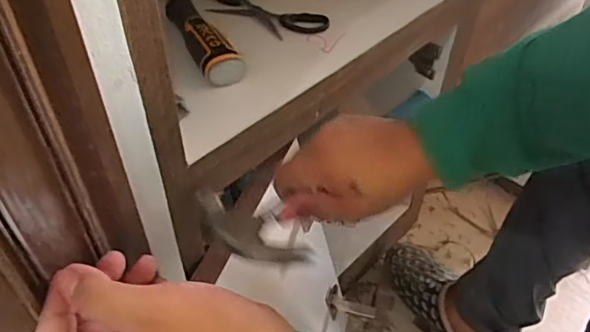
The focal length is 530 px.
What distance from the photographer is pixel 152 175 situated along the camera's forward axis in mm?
374

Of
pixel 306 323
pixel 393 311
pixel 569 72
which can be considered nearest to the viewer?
pixel 569 72

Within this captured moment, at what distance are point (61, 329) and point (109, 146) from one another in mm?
100

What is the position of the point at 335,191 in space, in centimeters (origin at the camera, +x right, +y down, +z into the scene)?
(3.2, 1.9, 40.8)

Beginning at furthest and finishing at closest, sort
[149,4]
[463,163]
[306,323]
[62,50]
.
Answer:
[306,323]
[463,163]
[149,4]
[62,50]

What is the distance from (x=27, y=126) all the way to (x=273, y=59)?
1.022 ft

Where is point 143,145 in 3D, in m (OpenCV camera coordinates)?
(-0.100, -0.014, 0.353)

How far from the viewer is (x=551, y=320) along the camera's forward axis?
87.4 centimetres

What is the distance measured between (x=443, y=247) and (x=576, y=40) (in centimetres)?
65.7

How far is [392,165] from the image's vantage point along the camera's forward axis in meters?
0.41

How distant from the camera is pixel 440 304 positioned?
0.79 m

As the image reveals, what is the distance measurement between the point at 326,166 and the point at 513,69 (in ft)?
0.51

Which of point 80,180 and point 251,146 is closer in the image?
point 80,180

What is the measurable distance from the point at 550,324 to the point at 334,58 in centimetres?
63.1

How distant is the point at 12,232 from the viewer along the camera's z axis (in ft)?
0.89

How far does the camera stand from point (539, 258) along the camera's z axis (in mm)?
699

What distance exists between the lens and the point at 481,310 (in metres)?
0.74

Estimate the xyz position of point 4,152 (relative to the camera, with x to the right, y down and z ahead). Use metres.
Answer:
(-0.131, -0.006, 0.244)

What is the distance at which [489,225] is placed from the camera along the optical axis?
1010 millimetres

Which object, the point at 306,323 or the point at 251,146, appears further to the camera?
the point at 306,323

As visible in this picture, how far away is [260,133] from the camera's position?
470mm

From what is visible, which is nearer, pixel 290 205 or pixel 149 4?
pixel 149 4

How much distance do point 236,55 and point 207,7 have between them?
5.39 inches
